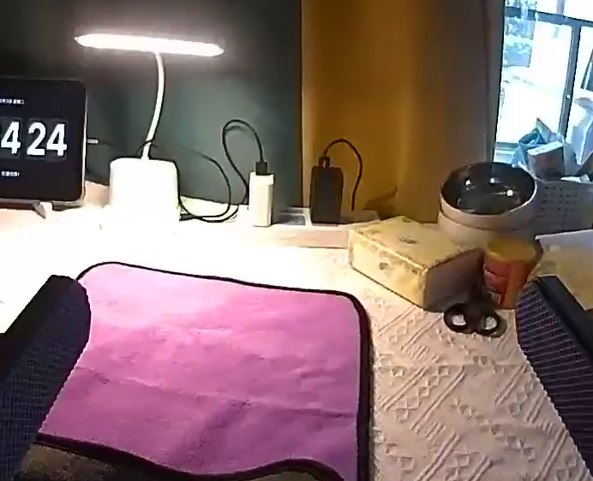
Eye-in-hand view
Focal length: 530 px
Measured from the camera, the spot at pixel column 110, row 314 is 48.2 cm away.
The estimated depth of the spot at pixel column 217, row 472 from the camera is 33.1 cm.
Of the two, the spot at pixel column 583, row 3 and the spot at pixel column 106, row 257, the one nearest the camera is the spot at pixel column 106, row 257.
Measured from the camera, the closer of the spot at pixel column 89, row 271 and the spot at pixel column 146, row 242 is the spot at pixel column 89, row 271.
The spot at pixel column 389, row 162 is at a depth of 70.0 cm.
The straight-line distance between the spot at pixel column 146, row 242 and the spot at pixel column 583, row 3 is 234.1 cm.
